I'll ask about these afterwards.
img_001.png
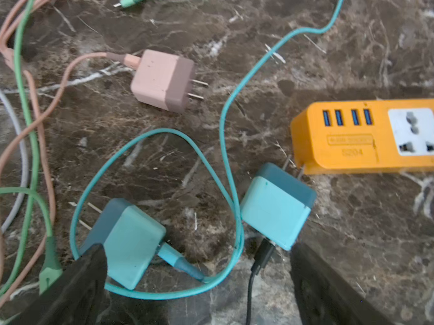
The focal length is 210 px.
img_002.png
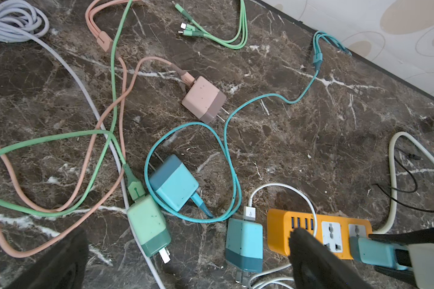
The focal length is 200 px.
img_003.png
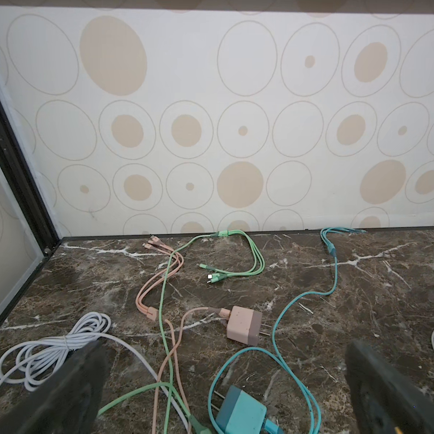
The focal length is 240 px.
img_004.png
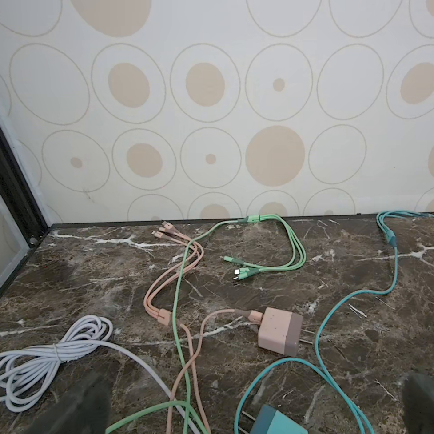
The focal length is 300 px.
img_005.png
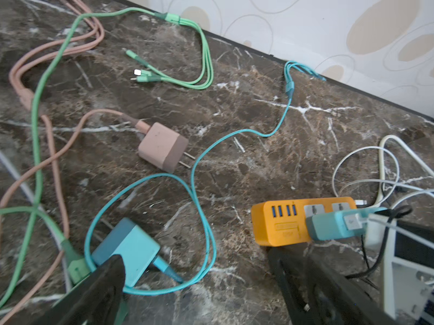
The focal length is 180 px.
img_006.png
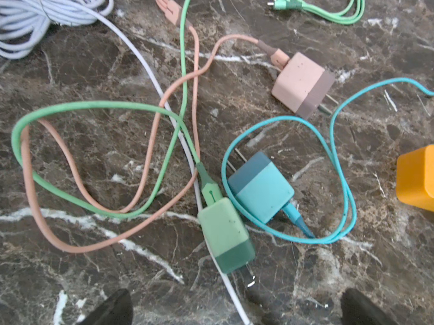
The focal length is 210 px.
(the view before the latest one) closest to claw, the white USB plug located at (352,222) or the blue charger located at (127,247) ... The blue charger
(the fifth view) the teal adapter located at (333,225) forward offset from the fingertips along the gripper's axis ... 0.081 metres
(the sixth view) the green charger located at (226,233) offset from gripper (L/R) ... Left: 0.005 metres
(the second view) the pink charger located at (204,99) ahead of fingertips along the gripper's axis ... 0.184 metres
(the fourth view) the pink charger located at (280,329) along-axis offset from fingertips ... 0.189 metres
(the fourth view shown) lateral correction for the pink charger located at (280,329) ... Right
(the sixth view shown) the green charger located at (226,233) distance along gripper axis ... 0.054 metres
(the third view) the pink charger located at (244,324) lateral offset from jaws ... Right: 0.029 metres
